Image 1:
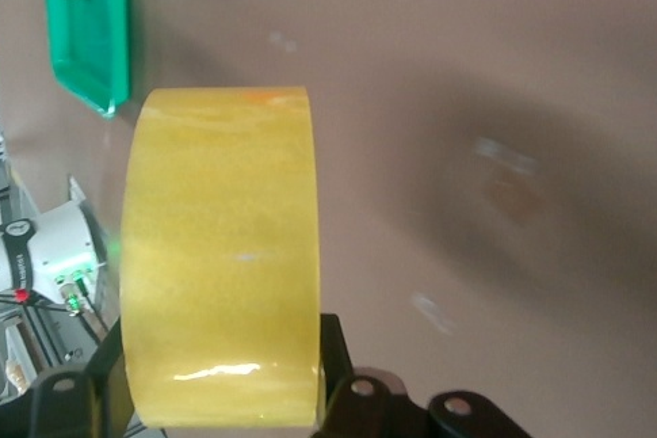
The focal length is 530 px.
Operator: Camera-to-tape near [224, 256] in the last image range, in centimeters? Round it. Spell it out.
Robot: Twelve centimetres.
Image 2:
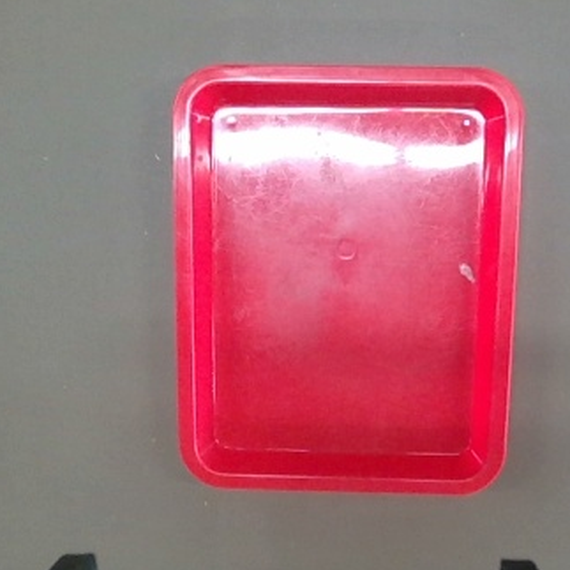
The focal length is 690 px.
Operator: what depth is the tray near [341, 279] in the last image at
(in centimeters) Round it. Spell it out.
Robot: Fifty-six centimetres.
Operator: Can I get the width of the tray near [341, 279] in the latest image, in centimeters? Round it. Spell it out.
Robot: Twenty-seven centimetres.
